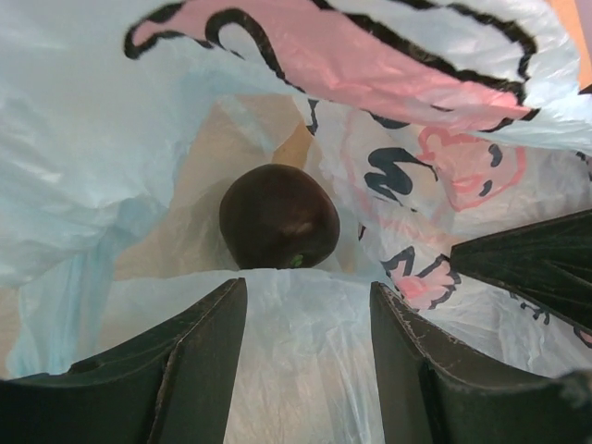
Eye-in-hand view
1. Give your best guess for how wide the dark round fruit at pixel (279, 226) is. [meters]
0.066 m
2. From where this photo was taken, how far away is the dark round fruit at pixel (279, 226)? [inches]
8.2 in
